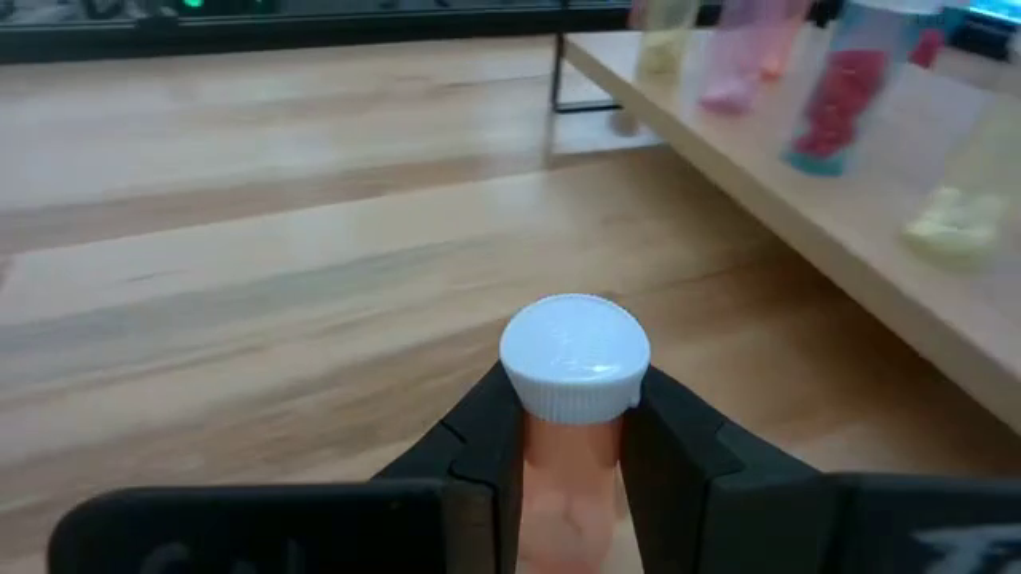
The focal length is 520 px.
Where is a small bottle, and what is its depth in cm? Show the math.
Location: (739, 80)
Edge pixels: (710, 43), (762, 60)
Apparent size = √((762 − 710)² + (60 − 43)²) = 55 px
True size ≈ 2.3 cm
Distance from the camera = focal length × true size ÷ apparent size = 520 × 2.3 ÷ 55 = 21.7 cm
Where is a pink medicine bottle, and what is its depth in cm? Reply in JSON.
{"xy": [571, 342], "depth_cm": 9.0}
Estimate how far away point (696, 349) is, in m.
0.184
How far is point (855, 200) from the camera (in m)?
0.178
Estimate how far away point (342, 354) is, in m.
0.172
